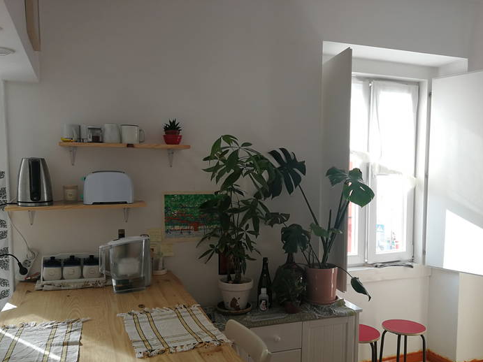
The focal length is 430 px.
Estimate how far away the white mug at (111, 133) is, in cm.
214.9
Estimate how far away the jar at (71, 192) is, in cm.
211.3
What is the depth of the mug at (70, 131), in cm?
203.1
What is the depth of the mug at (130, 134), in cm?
214.4
